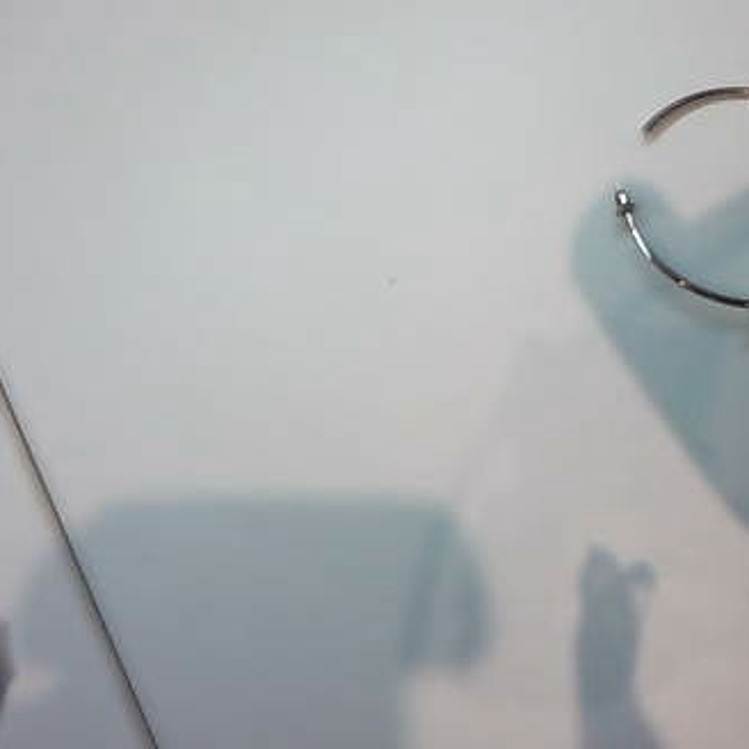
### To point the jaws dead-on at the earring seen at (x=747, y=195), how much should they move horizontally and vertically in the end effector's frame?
right: 6.4 centimetres / down: 2.2 centimetres

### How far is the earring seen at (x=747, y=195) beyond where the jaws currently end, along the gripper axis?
13.8 centimetres

